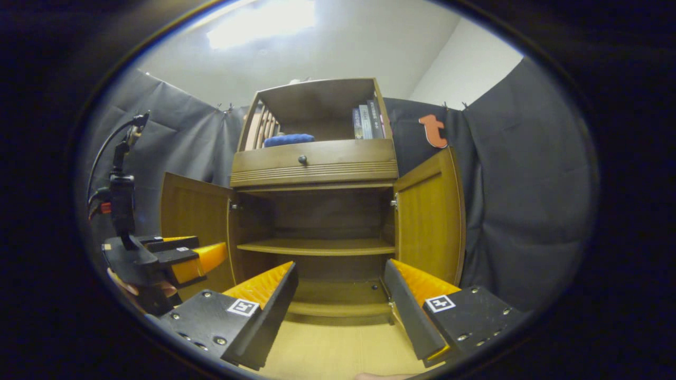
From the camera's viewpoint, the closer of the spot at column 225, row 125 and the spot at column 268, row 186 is the spot at column 268, row 186.
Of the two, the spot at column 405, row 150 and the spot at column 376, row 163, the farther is the spot at column 405, row 150.
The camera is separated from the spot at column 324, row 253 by 0.494 metres.
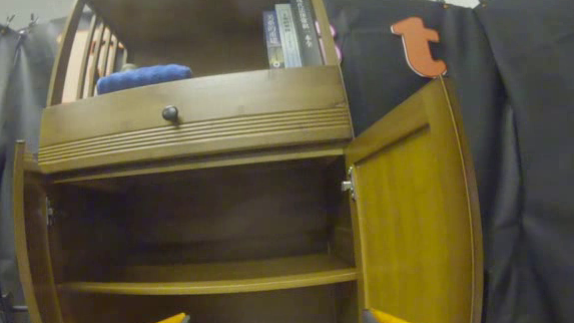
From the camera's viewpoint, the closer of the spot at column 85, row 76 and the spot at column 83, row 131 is the spot at column 83, row 131.
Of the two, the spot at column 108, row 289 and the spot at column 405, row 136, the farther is the spot at column 108, row 289.
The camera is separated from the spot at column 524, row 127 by 0.929 metres.
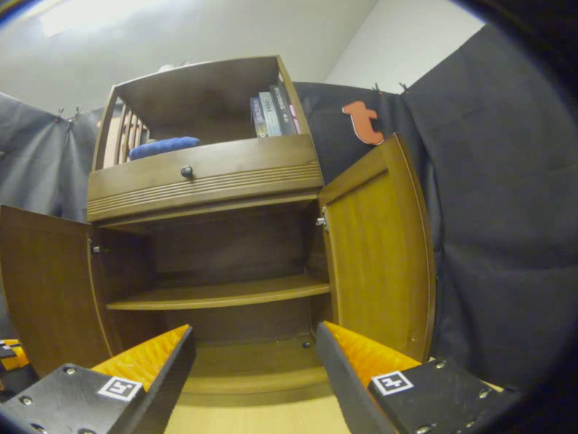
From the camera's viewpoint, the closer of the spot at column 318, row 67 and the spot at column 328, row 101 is the spot at column 328, row 101.
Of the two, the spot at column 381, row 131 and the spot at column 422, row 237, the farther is the spot at column 381, row 131.
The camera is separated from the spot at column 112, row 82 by 1.446 metres.
